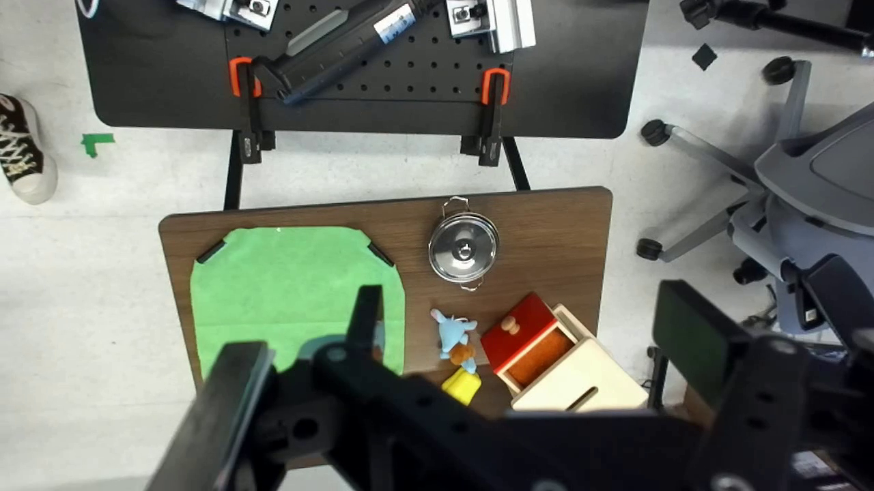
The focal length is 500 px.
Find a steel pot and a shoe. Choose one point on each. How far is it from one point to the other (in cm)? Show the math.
Steel pot: at (466, 241), depth ≈ 66.9 cm
Shoe: at (29, 166), depth ≈ 120.1 cm
Offset in the image plane ≈ 103.5 cm
Depth offset = 120.1 - 66.9 = 53.2 cm
Straight-line distance = √(offset in the image plane² + depth offset²) = √(103.5² + 53.2²) = 116.4 cm
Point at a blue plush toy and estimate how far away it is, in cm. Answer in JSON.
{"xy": [453, 328], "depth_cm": 72.1}
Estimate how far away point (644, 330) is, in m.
1.798
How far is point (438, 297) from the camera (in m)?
0.735
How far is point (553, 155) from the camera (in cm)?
152.5
